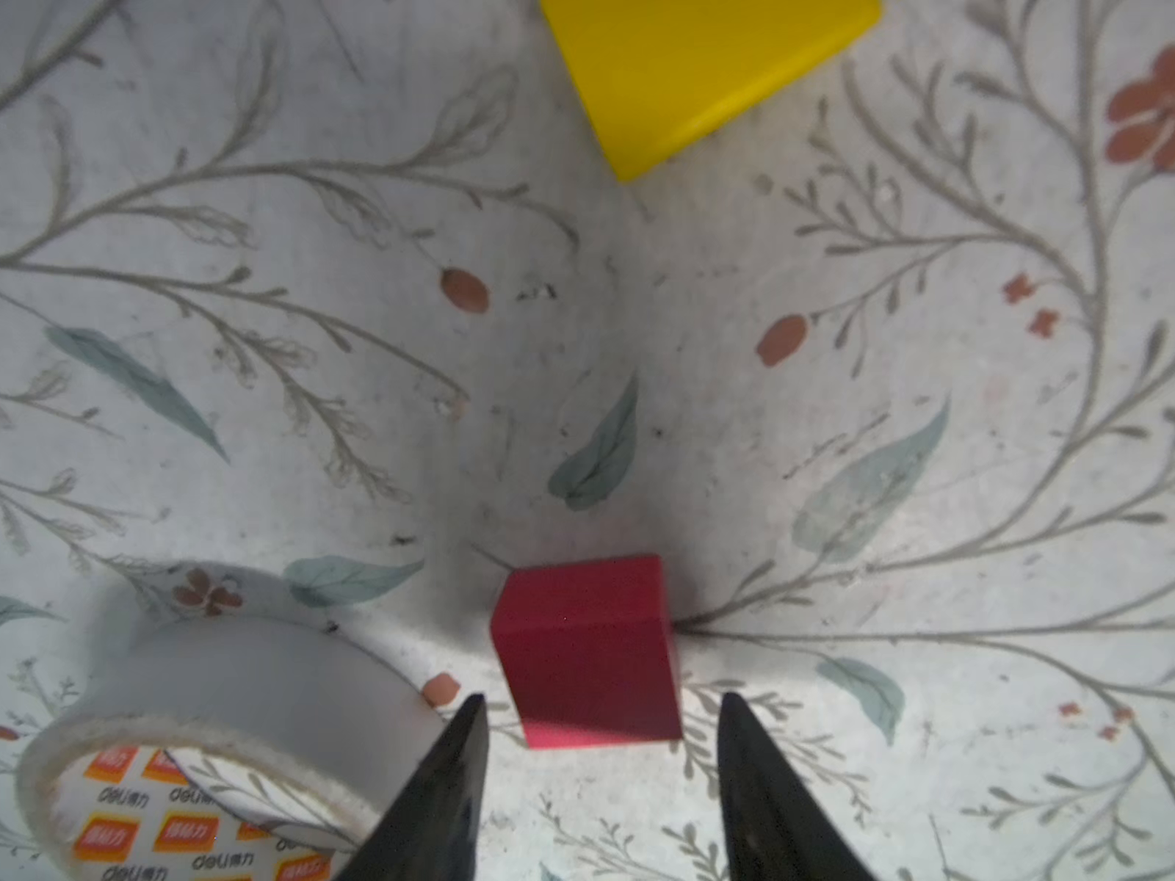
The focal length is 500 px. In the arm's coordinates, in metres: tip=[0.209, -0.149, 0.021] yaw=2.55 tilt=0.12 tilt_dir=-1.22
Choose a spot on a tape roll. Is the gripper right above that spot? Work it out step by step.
Tape roll: at (200, 725)
Where the gripper would land: (596, 727)
Gap right in the image ≈ -0.072 m
Gap up in the image ≈ 0.003 m
Image right, in the arm's axes = (cos(yaw), sin(yaw)) = (cos(2.55), sin(2.55)) = (-0.830, 0.558)
Image up, in the arm's axes = (-sin(yaw), cos(yaw)) = (-0.558, -0.830)
Move = gap right × image right + gap up × image up = -0.072 × (-0.830, 0.558) + 0.003 × (-0.558, -0.830) = (0.058, -0.043) m
Goal = tip + move = (0.209, -0.149) + (0.058, -0.043) = (0.267, -0.192) m
Distance to move = √(0.058² + (-0.043)²) = 0.072 m
Lined up (within 0.02 m)? 0.072 ≥ 0.02, so no
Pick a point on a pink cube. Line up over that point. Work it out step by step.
Pink cube: at (585, 648)
Where the gripper would land: (596, 727)
Gap right in the image ≈ -0.002 m
Gap up in the image ≈ 0.021 m
Image right, in the arm's axes = (cos(yaw), sin(yaw)) = (cos(2.55), sin(2.55)) = (-0.830, 0.558)
Image up, in the arm's axes = (-sin(yaw), cos(yaw)) = (-0.558, -0.830)
Move = gap right × image right + gap up × image up = -0.002 × (-0.830, 0.558) + 0.021 × (-0.558, -0.830) = (-0.010, -0.019) m
Goal = tip + move = (0.209, -0.149) + (-0.010, -0.019) = (0.199, -0.168) m
Distance to move = √((-0.010)² + (-0.019)²) = 0.021 m
Lined up to begin with (within 0.02 m)? 0.021 ≥ 0.02, so no
